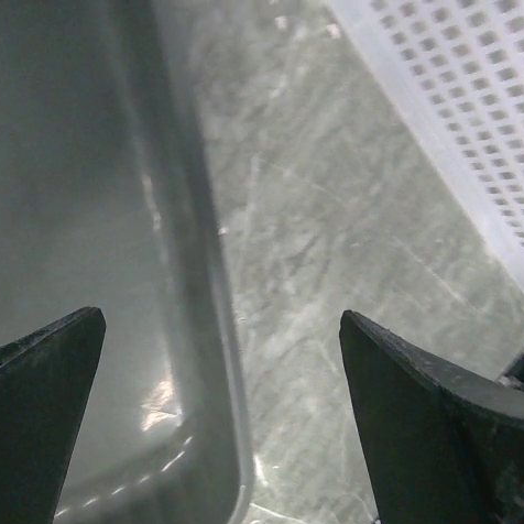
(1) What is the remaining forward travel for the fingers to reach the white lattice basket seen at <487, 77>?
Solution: 13 cm
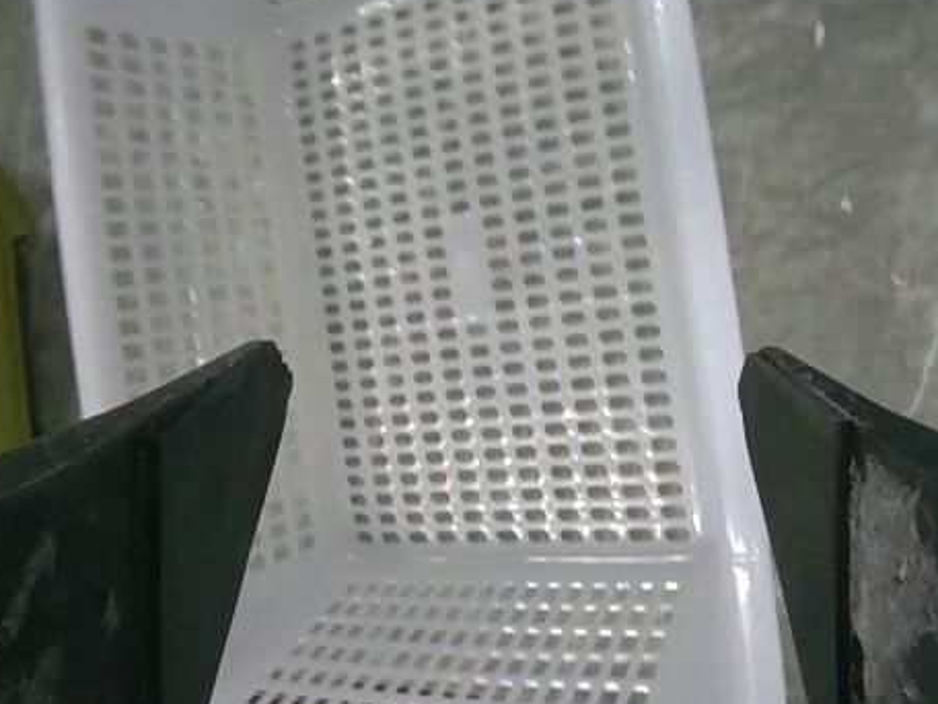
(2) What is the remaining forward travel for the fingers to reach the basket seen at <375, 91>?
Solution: 23 cm
